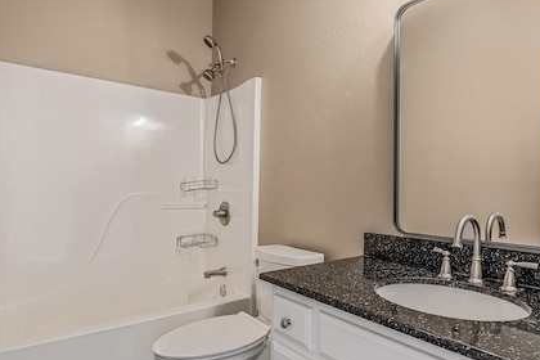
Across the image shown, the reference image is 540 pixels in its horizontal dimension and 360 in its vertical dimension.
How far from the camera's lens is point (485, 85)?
124 cm

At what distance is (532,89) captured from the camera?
3.63 ft

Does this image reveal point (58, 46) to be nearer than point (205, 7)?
Yes

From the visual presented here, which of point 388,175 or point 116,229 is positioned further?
point 116,229

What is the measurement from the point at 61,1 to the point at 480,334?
9.53ft

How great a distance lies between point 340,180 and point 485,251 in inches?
30.4

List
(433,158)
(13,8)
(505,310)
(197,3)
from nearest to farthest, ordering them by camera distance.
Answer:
(505,310) → (433,158) → (13,8) → (197,3)

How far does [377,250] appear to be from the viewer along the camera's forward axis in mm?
1560

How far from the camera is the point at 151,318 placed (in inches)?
80.6

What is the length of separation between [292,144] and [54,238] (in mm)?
1576

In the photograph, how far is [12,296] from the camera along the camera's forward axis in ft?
7.52

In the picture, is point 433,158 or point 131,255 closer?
point 433,158

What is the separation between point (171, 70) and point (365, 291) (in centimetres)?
242

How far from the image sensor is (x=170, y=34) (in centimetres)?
296

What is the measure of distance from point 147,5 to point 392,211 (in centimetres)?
236

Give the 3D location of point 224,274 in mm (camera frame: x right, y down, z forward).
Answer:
(-300, 650, 2585)

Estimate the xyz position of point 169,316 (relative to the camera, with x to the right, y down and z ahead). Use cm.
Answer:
(-54, 75, 209)

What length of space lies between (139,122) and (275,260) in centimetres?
152

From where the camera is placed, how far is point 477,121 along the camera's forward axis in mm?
1259

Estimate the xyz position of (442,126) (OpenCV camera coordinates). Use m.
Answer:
(0.65, -0.20, 1.37)

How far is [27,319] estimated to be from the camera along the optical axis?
231 centimetres

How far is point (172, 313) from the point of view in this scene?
2.11 meters

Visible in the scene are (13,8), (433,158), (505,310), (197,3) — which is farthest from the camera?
(197,3)
